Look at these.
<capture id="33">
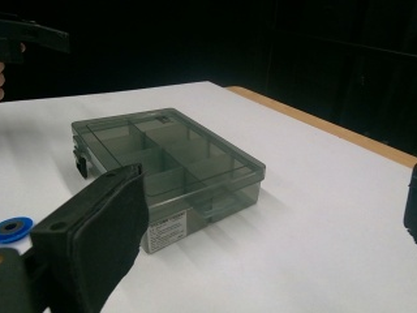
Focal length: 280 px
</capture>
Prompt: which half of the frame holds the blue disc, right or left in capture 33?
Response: left

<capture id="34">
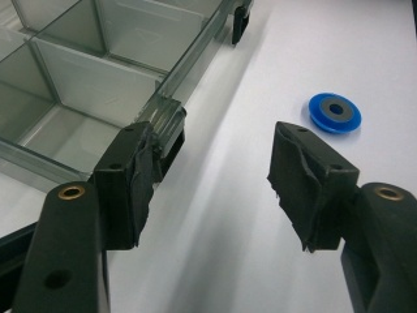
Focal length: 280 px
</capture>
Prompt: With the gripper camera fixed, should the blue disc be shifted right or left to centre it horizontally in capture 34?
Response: left

